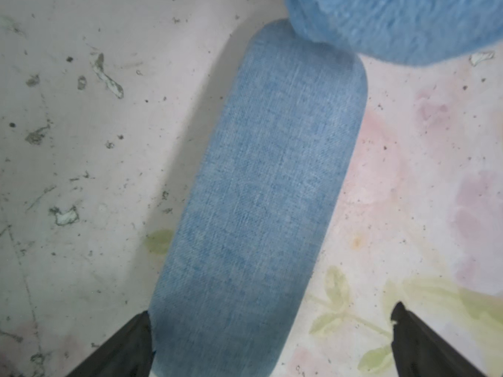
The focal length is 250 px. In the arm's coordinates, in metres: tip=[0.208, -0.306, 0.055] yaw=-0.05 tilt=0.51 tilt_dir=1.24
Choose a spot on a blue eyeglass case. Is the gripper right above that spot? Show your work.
Blue eyeglass case: pixel (261, 208)
Where the gripper would land: (271, 318)
Offset right in the picture ≈ -0.004 m
Offset up in the picture ≈ 0.043 m
Picture right, in the arm's axes = (cos(yaw), sin(yaw)) = (cos(-0.05), sin(-0.05)) = (0.999, -0.050)
Picture up, in the arm's axes = (-sin(yaw), cos(yaw)) = (0.050, 0.999)
Move = offset right · picture right + offset up · picture up = -0.004 · (0.999, -0.050) + 0.043 · (0.050, 0.999) = (-0.002, 0.043) m
Target = tip + move = (0.208, -0.306) + (-0.002, 0.043) = (0.206, -0.263) m
Length of the move = √((-0.002)² + 0.043²) = 0.043 m
Lined up (within 0.02 m)? 0.043 ≥ 0.02, so no
